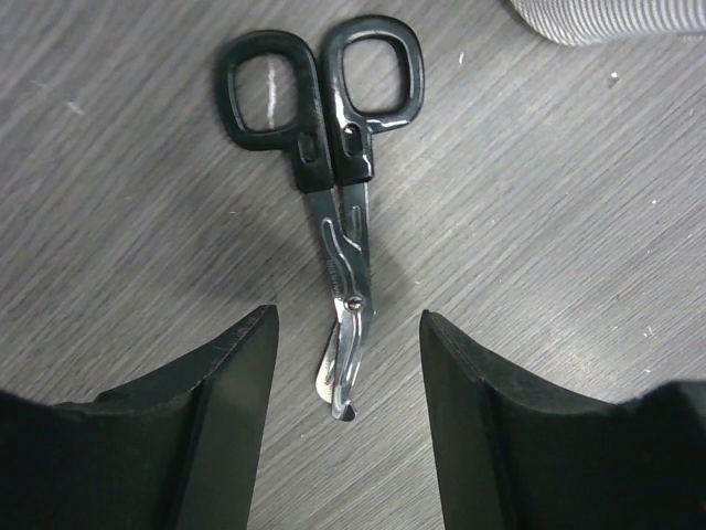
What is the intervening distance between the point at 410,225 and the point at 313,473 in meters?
0.12

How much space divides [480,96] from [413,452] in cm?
15.4

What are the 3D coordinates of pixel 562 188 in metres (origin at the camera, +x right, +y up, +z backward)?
(0.076, 0.029, -0.157)

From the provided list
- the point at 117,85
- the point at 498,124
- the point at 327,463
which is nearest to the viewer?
the point at 117,85

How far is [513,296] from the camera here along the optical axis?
0.567 ft

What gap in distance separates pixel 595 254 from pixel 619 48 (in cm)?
7.4

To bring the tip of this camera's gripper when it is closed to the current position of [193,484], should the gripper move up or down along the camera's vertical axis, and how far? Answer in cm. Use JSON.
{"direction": "down", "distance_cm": 2.0}

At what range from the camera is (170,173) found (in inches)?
5.32

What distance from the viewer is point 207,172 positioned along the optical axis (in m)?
0.14

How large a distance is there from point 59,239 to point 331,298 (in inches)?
3.63

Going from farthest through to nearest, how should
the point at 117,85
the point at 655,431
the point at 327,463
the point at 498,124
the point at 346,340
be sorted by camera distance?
the point at 327,463 > the point at 346,340 > the point at 498,124 > the point at 117,85 > the point at 655,431

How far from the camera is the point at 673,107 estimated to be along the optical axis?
0.15 m

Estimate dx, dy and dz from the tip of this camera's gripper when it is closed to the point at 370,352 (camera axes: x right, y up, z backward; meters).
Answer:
(0.009, -0.017, -0.024)

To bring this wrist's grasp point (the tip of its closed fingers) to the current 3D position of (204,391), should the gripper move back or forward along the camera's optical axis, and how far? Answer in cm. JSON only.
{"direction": "back", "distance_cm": 7.1}

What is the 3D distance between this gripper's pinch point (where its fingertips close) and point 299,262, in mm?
25

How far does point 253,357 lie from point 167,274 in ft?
0.18

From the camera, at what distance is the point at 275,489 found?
7.75 inches

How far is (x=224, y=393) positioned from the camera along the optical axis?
8.9cm

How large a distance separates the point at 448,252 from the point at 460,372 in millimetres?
73

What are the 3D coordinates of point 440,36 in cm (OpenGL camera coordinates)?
(2.7, 7.0, -13.0)

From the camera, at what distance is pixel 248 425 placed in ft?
0.36

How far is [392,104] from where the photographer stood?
13.6 cm

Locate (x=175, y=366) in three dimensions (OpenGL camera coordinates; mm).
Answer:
(-38, -21, -92)

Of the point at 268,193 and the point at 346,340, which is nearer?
the point at 268,193

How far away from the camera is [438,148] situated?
5.68 inches

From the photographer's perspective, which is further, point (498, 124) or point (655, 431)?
point (498, 124)

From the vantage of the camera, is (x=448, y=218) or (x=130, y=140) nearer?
(x=130, y=140)
